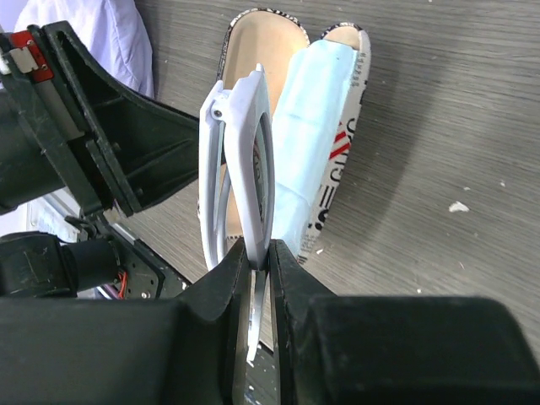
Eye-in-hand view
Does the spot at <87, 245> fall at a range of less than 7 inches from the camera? no
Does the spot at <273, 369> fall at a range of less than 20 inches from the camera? yes
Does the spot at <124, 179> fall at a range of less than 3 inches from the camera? no
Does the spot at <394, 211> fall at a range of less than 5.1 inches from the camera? no
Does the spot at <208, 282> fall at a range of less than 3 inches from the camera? no
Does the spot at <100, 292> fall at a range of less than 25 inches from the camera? yes
